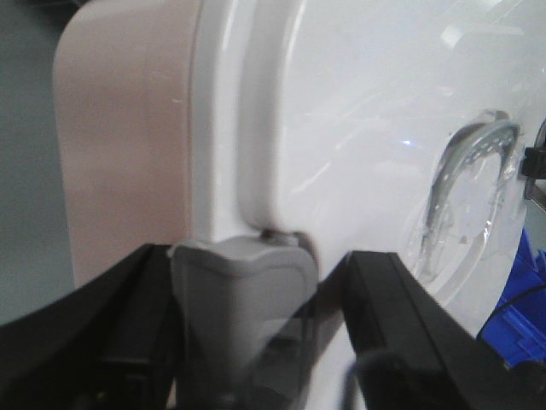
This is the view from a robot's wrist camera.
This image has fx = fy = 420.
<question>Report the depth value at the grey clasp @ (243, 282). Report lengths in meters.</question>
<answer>Somewhere near 0.087 m.</answer>
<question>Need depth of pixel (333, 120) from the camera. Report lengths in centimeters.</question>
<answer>Approximately 10.2 cm.</answer>
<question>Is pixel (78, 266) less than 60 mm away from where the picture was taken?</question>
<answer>No</answer>
